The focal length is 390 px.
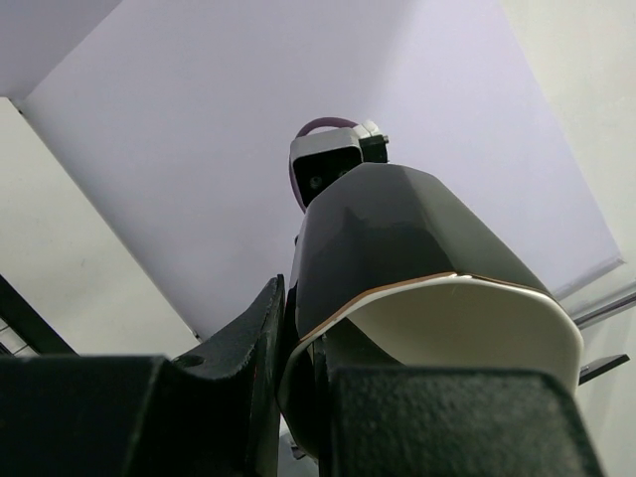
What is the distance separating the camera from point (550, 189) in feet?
2.522

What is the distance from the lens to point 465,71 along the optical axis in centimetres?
72.4

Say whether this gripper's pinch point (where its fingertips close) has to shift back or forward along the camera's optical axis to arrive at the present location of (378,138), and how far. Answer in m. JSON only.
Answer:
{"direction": "forward", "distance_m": 0.087}

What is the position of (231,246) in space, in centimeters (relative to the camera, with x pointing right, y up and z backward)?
(-19.0, -1.3, -86.4)

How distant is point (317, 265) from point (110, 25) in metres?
0.875

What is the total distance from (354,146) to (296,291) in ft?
0.448

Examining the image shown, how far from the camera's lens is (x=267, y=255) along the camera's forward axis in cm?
86.1

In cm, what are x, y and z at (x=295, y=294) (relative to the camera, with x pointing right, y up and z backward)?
(-0.6, -1.7, -12.0)

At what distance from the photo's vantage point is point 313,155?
0.763ft

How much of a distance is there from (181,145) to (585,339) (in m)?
0.996

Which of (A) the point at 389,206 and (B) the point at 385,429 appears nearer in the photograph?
(B) the point at 385,429

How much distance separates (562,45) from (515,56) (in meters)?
0.096

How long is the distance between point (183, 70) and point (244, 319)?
0.801 meters

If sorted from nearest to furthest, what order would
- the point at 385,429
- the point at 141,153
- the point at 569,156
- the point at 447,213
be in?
the point at 385,429, the point at 447,213, the point at 569,156, the point at 141,153

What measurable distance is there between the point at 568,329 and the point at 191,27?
0.837 metres

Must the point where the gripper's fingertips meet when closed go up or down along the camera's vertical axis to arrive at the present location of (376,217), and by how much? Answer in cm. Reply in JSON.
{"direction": "up", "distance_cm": 2.5}

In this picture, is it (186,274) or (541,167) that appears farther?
(186,274)

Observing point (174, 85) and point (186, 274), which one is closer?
point (174, 85)

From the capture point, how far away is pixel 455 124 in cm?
75.1

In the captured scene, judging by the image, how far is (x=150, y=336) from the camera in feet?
2.511

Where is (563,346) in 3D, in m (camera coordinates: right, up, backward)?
(0.071, -0.030, -0.111)

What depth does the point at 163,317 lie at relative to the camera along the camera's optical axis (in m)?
0.825

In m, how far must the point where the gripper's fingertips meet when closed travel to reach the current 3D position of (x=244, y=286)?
0.759

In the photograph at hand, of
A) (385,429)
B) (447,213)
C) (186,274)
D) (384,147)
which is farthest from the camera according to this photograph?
(186,274)

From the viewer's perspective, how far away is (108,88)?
796 millimetres

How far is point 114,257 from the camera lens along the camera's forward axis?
0.795m

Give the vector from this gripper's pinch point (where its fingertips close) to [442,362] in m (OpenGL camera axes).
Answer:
(0.056, -0.030, -0.004)
